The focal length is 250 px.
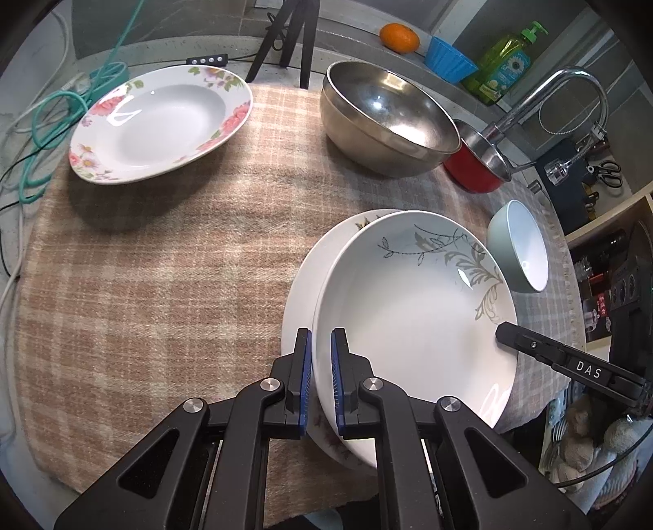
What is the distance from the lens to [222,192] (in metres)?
0.175

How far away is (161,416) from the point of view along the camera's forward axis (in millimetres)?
116

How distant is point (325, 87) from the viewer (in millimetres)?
168

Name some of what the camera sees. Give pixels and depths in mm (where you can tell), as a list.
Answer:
- red bowl (478,166): 234 mm
- tap (528,102)
- soap bottle (507,60)
- tripod (294,37)
- cloth (143,286): 139 mm
- rose-patterned plate (159,122): 178 mm

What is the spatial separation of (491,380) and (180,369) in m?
0.230

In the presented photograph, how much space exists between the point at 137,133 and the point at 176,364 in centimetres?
21.2

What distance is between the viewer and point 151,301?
0.138 meters

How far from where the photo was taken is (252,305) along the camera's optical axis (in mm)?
159

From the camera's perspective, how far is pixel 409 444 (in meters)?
0.050

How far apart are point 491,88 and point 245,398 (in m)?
0.653

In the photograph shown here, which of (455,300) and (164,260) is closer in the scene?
(164,260)

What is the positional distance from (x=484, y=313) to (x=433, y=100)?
0.233 metres

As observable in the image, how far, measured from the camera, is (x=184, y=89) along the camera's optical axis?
0.603 feet

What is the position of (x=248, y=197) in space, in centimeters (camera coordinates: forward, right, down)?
(18.0, -5.6, -5.6)

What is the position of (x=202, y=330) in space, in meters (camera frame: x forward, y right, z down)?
(0.144, -0.076, 0.038)

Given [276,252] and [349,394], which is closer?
[349,394]

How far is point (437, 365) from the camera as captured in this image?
0.163 m
